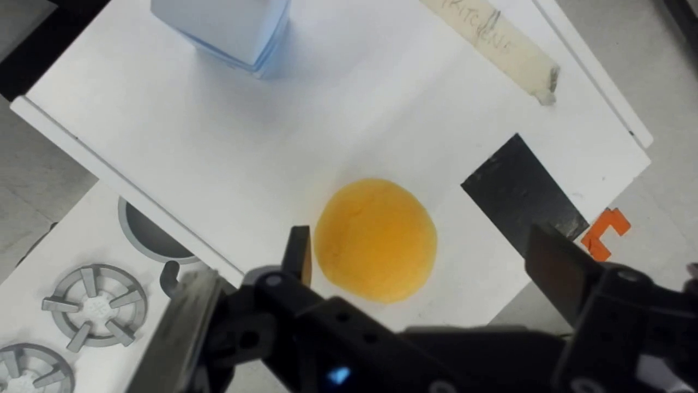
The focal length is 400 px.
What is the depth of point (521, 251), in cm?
28.1
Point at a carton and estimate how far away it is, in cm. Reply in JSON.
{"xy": [229, 27], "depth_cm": 14.0}
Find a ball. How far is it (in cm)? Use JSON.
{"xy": [376, 240], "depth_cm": 19.9}
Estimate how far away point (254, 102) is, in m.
0.229
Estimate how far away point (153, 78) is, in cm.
21.7
